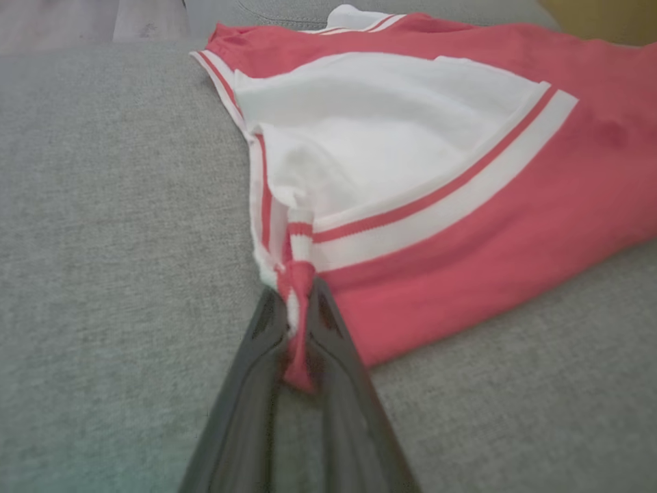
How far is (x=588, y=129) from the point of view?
149mm

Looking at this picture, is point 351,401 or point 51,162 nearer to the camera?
point 351,401

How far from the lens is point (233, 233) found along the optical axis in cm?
10.8

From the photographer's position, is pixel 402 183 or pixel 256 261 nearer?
pixel 256 261

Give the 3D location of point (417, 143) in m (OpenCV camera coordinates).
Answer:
(0.033, -0.038, 0.129)

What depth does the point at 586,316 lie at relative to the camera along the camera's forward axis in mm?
110

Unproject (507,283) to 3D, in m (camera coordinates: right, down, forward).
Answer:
(0.054, 0.011, 0.104)

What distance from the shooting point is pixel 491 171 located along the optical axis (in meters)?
0.125

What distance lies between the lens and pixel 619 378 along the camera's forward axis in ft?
0.327

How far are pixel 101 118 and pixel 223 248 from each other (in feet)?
0.311

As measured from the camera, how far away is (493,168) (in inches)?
4.96

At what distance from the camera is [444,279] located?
0.102 metres

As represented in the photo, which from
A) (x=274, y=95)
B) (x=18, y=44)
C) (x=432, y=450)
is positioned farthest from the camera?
(x=18, y=44)

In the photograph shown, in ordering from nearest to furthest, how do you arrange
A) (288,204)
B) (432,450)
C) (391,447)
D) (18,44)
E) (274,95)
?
(391,447) < (432,450) < (288,204) < (274,95) < (18,44)

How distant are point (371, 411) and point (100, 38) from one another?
139.2 centimetres

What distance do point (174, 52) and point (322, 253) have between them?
0.182 meters

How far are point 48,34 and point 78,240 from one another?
4.684ft

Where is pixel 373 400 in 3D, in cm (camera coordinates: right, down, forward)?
(0.9, 3.0, 6.5)

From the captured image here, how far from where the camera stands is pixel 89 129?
133mm

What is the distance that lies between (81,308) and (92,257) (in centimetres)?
1.7

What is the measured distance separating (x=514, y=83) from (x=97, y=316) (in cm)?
18.0

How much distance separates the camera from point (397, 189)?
115mm

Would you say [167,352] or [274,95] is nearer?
[167,352]
